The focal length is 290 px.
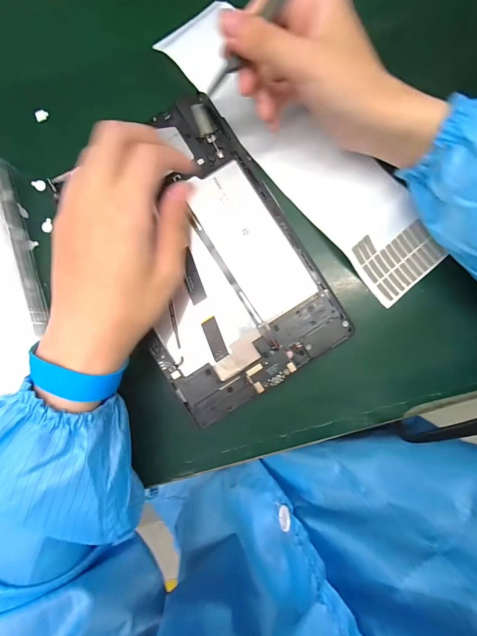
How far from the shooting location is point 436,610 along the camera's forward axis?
0.159m

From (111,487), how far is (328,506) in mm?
183

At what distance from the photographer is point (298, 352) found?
0.238 m

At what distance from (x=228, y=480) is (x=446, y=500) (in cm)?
22.9

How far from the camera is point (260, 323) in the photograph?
0.776ft

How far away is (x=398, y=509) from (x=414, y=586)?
46 millimetres

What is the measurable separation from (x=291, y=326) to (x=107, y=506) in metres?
0.182

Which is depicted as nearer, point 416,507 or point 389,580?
point 389,580

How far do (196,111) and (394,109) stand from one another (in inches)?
5.47

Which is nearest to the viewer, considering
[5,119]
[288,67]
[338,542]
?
[288,67]

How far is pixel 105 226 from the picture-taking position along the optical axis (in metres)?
0.161

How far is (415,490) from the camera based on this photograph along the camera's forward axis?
0.209m

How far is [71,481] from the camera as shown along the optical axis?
173mm

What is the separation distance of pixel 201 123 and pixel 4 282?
20.8 centimetres

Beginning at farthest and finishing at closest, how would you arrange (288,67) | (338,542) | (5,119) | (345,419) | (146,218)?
(5,119), (345,419), (338,542), (288,67), (146,218)

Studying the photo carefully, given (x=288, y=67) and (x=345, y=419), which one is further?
(x=345, y=419)

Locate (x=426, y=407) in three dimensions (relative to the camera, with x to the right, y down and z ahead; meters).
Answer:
(0.171, 0.081, 0.264)

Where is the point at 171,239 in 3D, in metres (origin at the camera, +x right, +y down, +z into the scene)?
(-0.043, -0.051, 0.188)

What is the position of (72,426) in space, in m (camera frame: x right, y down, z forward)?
(-0.101, 0.066, 0.177)

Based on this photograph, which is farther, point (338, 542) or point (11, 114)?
point (11, 114)

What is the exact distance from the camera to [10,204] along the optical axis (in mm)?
250

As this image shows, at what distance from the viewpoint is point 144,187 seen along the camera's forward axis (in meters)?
0.163

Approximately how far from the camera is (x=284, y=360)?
23.7 centimetres
